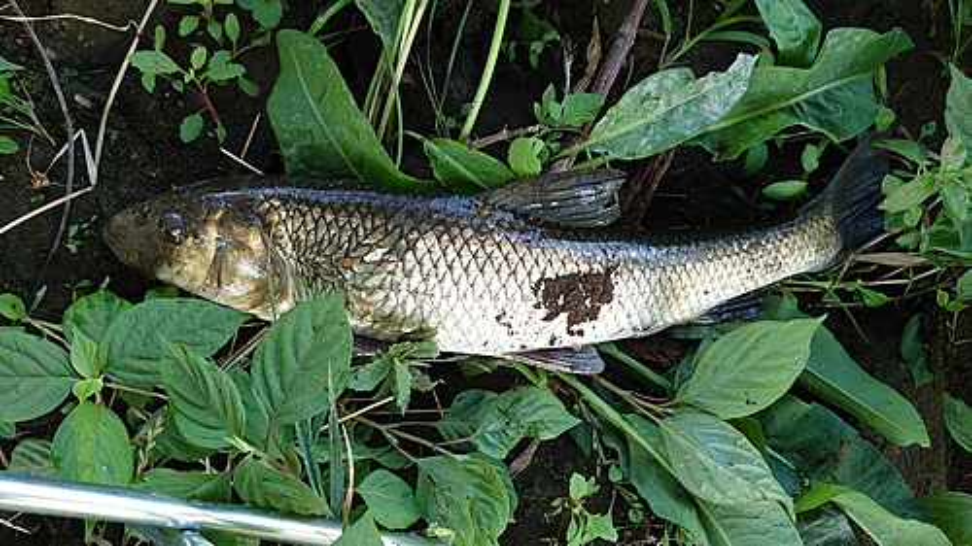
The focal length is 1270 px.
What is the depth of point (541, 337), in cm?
60.6
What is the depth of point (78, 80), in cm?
62.6
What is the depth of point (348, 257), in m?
0.581
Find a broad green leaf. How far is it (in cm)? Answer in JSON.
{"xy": [809, 94], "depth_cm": 63.3}
